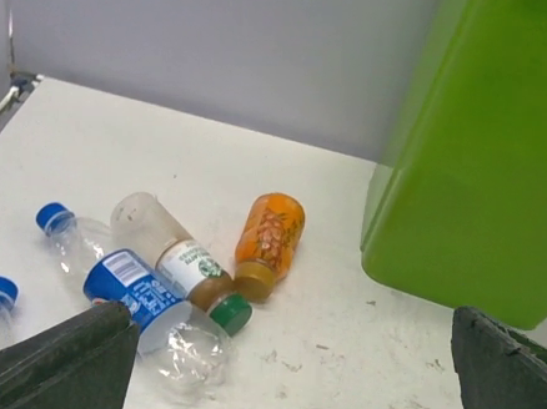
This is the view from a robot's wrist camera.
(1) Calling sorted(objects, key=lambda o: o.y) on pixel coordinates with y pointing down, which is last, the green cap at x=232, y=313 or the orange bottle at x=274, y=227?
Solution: the green cap
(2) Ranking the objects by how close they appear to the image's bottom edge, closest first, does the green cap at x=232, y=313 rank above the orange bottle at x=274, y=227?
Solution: yes
